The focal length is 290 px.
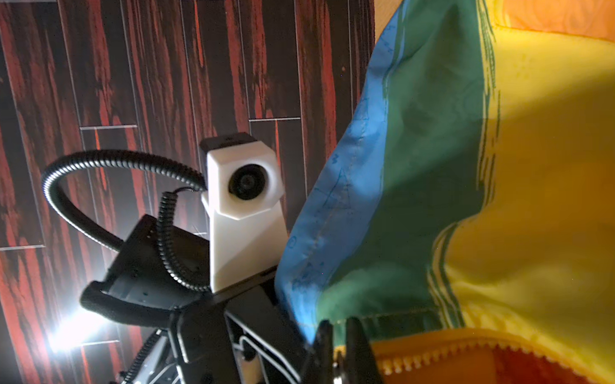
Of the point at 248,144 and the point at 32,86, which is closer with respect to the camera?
the point at 248,144

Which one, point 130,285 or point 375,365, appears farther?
point 130,285

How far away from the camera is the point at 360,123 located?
199mm

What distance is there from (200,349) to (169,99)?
57.2 cm

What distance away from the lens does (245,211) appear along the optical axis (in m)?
0.154

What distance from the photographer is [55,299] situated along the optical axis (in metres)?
0.709

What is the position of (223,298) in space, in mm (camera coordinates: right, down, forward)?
(-43, 51, 157)

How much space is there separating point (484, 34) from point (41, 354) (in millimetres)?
1010

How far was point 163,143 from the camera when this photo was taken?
2.070ft

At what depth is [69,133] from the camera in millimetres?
628

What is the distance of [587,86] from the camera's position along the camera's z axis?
104mm

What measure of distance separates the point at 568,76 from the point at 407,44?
0.100m

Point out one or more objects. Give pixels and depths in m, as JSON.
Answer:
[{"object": "bright glare", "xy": [70, 331], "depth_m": 0.726}]

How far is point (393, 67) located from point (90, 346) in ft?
2.885

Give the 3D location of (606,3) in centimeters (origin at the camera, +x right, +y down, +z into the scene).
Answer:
(11.4, -6.7, 9.3)

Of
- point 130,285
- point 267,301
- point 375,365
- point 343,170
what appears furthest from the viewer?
point 130,285

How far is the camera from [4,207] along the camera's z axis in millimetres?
662

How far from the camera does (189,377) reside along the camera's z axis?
0.511ft
